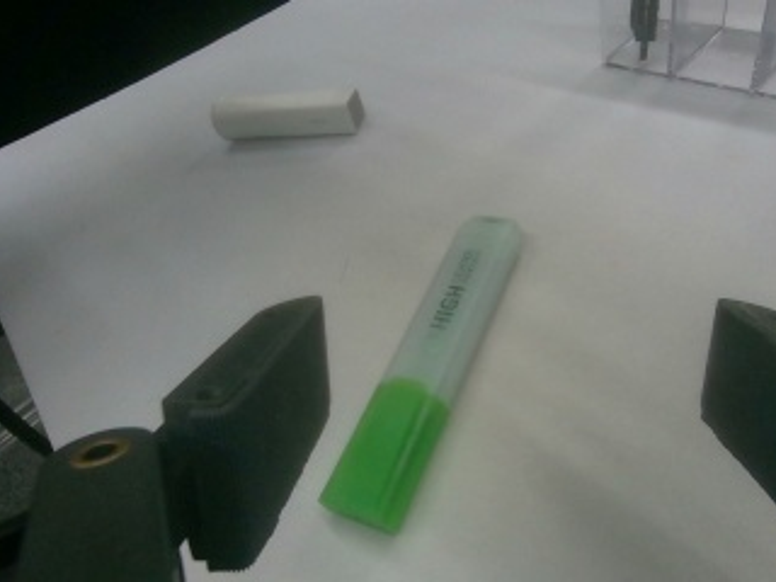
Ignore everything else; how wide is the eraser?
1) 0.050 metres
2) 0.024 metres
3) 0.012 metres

2

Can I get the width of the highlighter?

0.024 metres

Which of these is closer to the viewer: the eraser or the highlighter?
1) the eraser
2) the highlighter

2

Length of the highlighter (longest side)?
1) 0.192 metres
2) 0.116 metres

2

